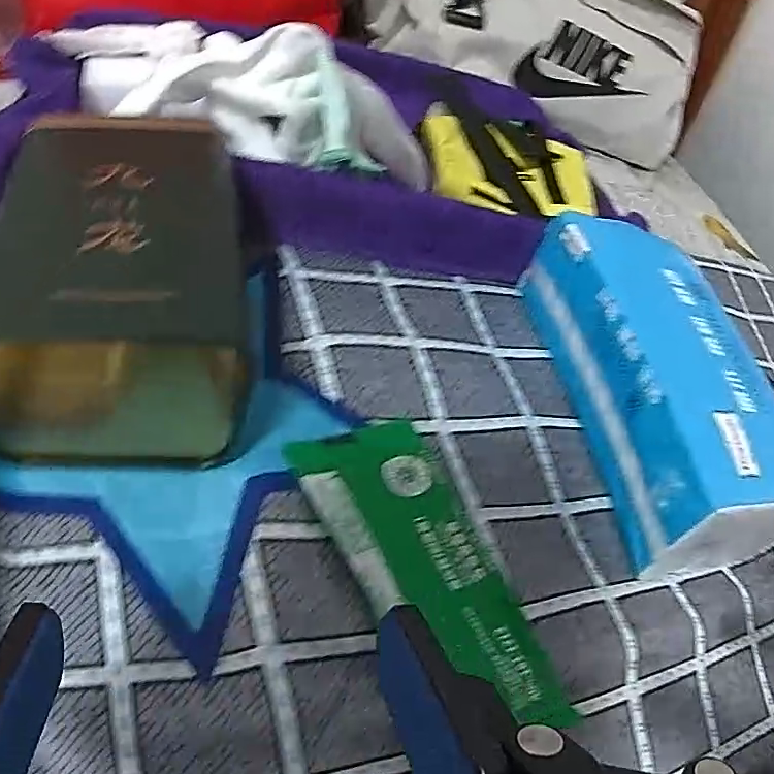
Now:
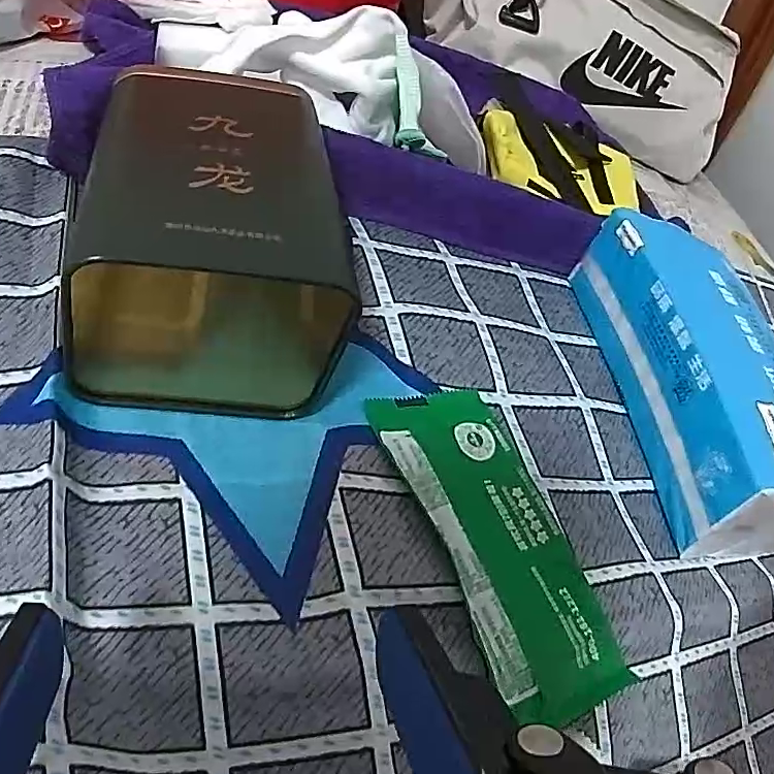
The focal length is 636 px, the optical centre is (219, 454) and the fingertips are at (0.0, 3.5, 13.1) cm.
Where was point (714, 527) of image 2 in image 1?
[671, 548]
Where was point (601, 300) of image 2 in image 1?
[550, 309]
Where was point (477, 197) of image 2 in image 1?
[408, 215]
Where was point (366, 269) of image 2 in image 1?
[295, 301]
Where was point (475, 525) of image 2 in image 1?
[402, 567]
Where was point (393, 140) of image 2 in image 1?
[320, 162]
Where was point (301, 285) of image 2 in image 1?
[191, 343]
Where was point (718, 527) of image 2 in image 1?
[676, 547]
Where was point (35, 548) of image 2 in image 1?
out of view
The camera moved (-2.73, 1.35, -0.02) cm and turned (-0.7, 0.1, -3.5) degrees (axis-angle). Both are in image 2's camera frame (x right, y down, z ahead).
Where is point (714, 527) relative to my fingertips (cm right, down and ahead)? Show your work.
Same point in image 1: (671, 548)
Lens distortion: too large to triangulate
Depth ≈ 18.6 cm
Right of the camera ≈ 18.8 cm
Down from the camera ≈ 2.8 cm
From the fingertips = (right, down, depth) − fingertips = (18.8, 2.8, 18.6) − (0.0, 3.5, 13.1) = (18.8, -0.7, 5.5) cm
Between the fingers? no
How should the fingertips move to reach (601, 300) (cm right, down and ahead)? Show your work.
Same point in image 1: (550, 309)
Lens distortion: too large to triangulate
Depth ≈ 26.0 cm
Right of the camera ≈ 18.4 cm
Down from the camera ≈ -7.4 cm
From the fingertips = (right, down, depth) − fingertips = (18.4, -7.4, 26.0) − (0.0, 3.5, 13.1) = (18.4, -10.9, 12.9) cm
Between the fingers? no
